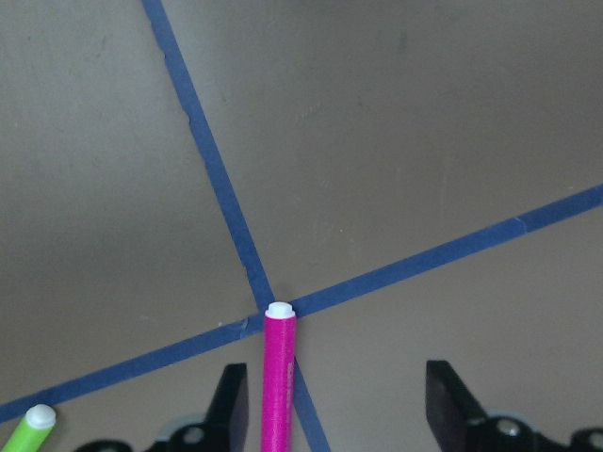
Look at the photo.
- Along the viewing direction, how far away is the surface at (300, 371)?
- 23.1 centimeters
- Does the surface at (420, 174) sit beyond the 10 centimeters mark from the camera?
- Yes
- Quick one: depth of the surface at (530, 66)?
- 21.9 centimeters
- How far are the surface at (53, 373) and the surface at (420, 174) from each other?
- 22.7 centimeters
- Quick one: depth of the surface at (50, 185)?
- 24.1 centimeters
